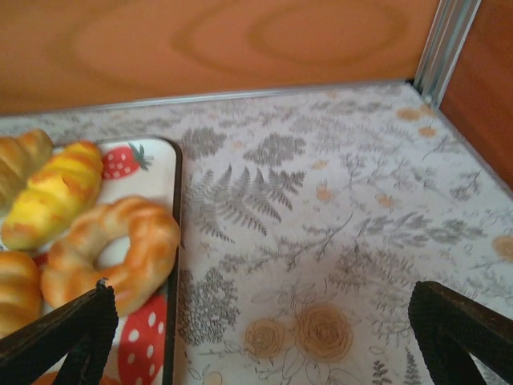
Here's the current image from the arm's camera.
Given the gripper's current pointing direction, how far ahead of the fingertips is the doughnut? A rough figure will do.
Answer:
14 cm.
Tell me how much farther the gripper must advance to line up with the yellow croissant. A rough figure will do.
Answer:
17 cm.
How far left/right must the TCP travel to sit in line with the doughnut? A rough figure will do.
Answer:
Left: 13 cm.
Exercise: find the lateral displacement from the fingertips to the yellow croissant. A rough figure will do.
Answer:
Left: 18 cm.
